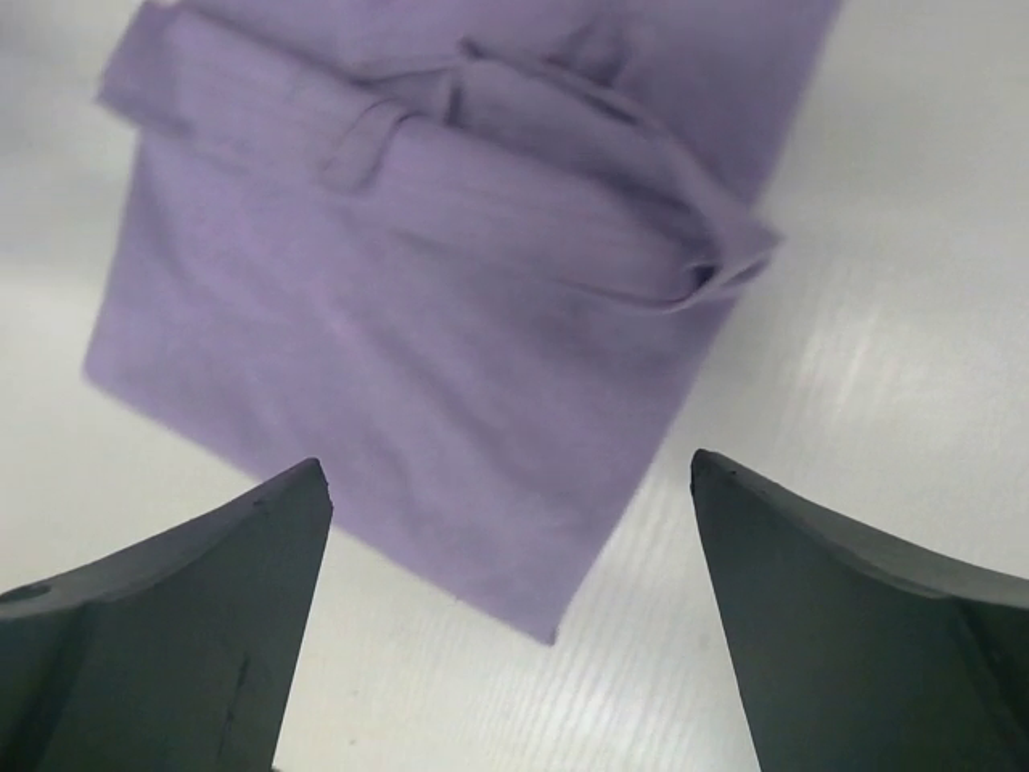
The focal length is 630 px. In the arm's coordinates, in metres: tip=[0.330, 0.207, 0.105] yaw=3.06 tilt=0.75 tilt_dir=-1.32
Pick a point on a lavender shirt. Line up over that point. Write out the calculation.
Lavender shirt: pixel (441, 245)
Spot straight below the gripper: (589, 391)
Gap right in the picture ≈ -0.060 m
Gap up in the picture ≈ 0.055 m
Picture right, in the arm's axes = (cos(yaw), sin(yaw)) = (cos(3.06), sin(3.06)) = (-0.997, 0.082)
Picture up, in the arm's axes = (-sin(yaw), cos(yaw)) = (-0.082, -0.997)
Move = gap right × picture right + gap up × picture up = -0.060 × (-0.997, 0.082) + 0.055 × (-0.082, -0.997) = (0.055, -0.060) m
New position = tip + move = (0.330, 0.207) + (0.055, -0.060) = (0.385, 0.147) m
Length of the move = √(0.055² + (-0.060)²) = 0.081 m
Lined up before moving (within 0.02 m)? 0.081 ≥ 0.02, so no
